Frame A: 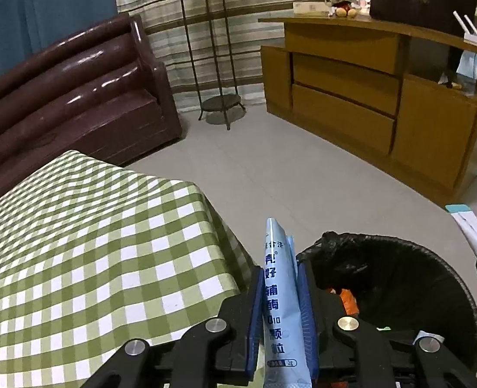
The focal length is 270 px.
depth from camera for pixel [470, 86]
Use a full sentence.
In this image, the depth of pixel [470, 86] is roughly 659 millimeters.

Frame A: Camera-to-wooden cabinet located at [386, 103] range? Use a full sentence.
The wooden cabinet located at [386, 103] is at a depth of 909 millimeters.

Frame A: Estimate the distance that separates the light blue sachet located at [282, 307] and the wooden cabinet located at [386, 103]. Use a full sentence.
The Euclidean distance from the light blue sachet located at [282, 307] to the wooden cabinet located at [386, 103] measures 1076 millimeters.

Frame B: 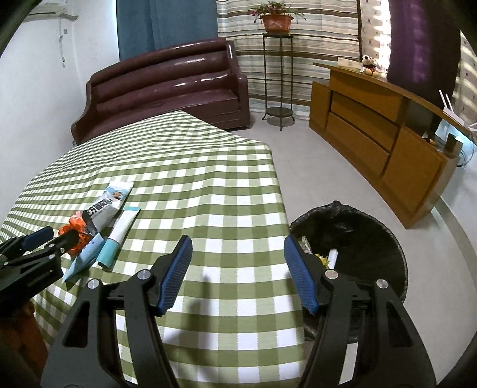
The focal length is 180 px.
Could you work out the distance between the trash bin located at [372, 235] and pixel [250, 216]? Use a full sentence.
Measured in 3D, the distance from the trash bin located at [372, 235] to pixel [250, 216] is 240 millimeters.

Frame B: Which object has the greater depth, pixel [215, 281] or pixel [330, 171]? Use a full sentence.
Between pixel [215, 281] and pixel [330, 171], the greater distance from the camera belongs to pixel [330, 171].

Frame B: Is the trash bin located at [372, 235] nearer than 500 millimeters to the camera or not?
yes

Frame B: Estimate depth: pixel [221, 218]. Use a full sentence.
The z-distance from the camera to pixel [221, 218] is 182 millimeters.

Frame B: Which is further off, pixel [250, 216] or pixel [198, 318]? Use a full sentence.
Given pixel [250, 216] and pixel [198, 318], the farther one from the lens is pixel [250, 216].

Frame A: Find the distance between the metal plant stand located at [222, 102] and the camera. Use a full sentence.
The metal plant stand located at [222, 102] lies at roughly 1650 millimeters from the camera.

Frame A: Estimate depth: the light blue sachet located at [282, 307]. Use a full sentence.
The distance from the camera to the light blue sachet located at [282, 307] is 97 millimeters.

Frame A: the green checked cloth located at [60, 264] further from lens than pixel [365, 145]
no

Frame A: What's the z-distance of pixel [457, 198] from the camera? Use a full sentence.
In camera coordinates, pixel [457, 198] has a depth of 814 millimeters.

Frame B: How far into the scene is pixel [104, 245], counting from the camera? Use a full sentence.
The z-distance from the camera to pixel [104, 245] is 151 millimeters.

